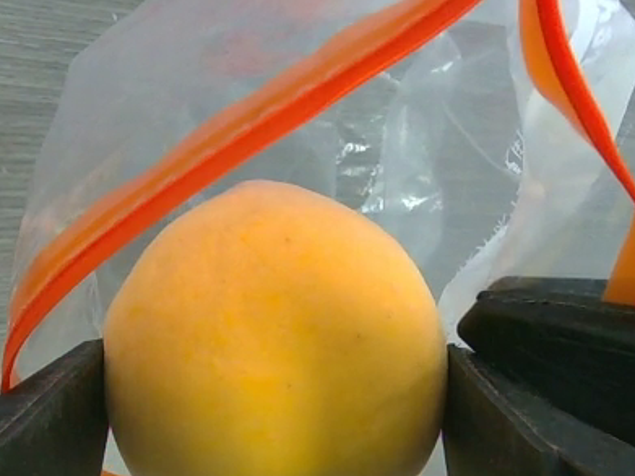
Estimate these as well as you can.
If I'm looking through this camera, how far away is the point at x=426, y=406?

12.3 centimetres

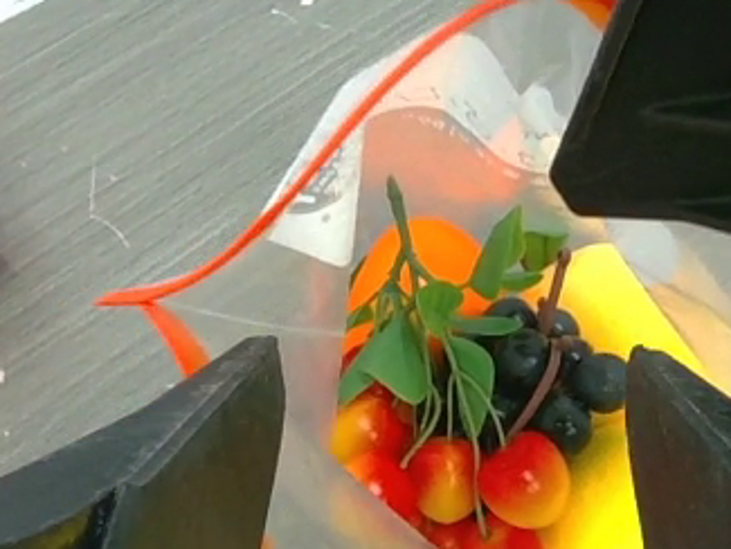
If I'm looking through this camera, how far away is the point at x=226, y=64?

49.2 centimetres

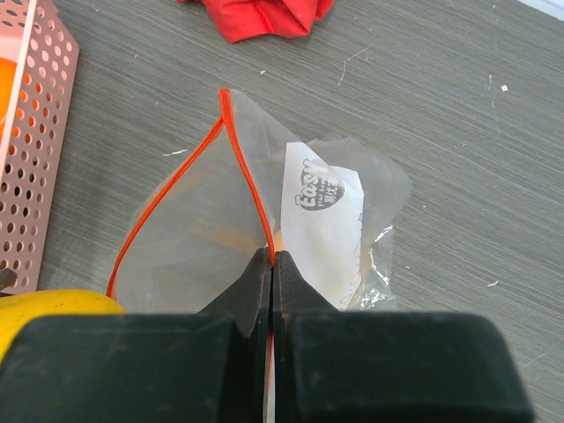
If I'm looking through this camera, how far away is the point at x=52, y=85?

30.8 centimetres

